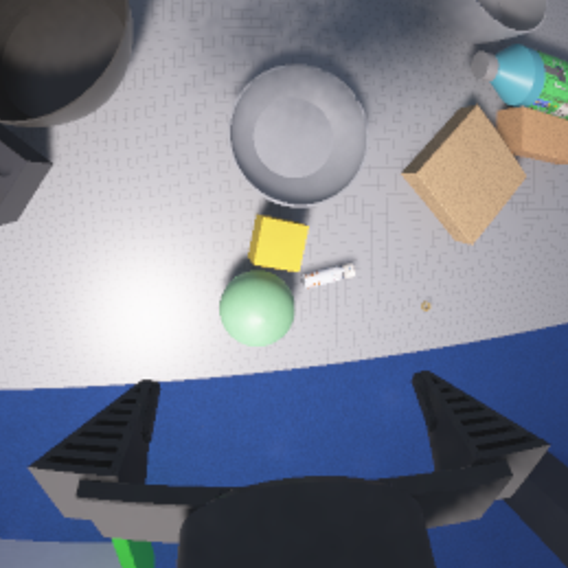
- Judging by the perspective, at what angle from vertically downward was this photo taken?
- About 18 degrees
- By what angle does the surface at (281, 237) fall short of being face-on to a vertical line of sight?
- About 0 degrees
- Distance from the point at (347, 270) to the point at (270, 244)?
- About 3.5 in
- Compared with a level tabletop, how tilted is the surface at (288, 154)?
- About 0 degrees
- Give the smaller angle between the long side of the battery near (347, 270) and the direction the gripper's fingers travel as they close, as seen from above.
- About 11 degrees
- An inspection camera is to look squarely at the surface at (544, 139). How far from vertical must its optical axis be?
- About 0 degrees
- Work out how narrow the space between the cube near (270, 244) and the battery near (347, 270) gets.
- About 0.6 in
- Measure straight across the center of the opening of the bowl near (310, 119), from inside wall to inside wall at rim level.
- About 4.7 in
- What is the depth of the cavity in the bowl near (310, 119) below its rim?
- About 1.0 in
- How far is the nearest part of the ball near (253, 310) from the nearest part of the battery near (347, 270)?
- About 0.8 in
